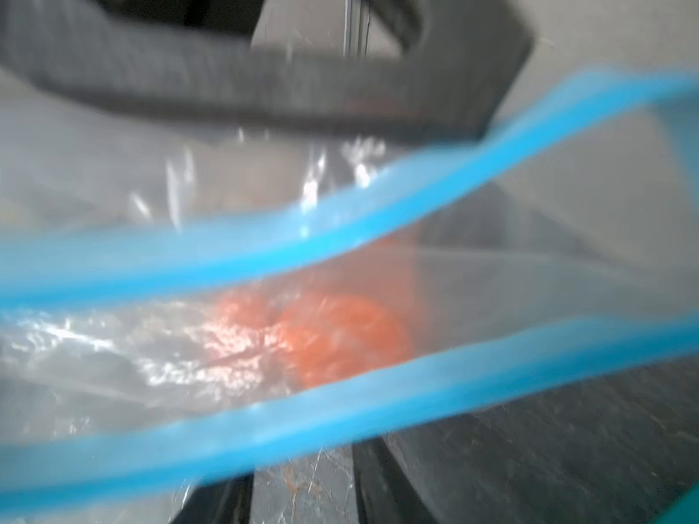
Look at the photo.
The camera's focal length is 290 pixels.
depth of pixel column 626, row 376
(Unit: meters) 0.294
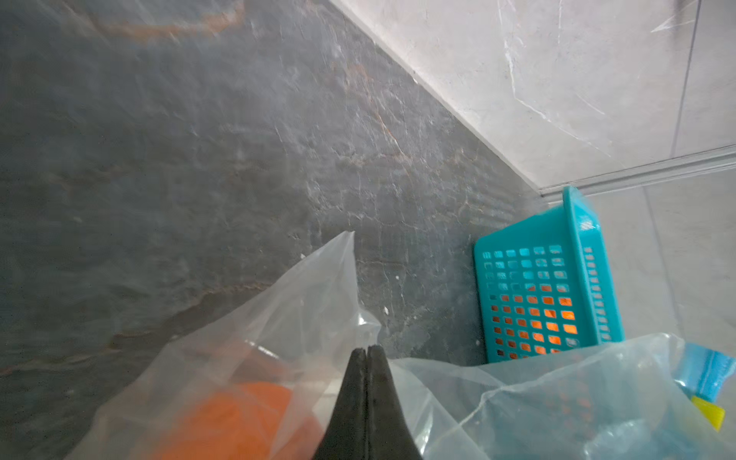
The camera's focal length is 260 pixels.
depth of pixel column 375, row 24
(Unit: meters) 0.264
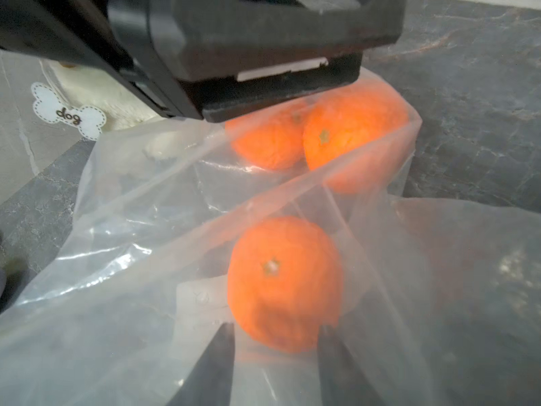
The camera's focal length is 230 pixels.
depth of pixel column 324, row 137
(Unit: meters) 0.141
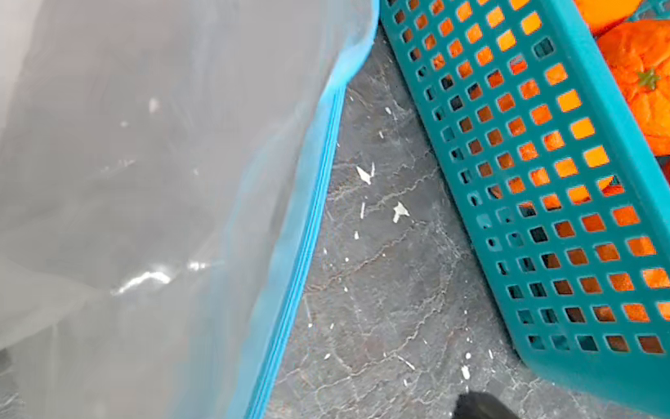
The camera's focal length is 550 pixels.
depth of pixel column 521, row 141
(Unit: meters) 0.256
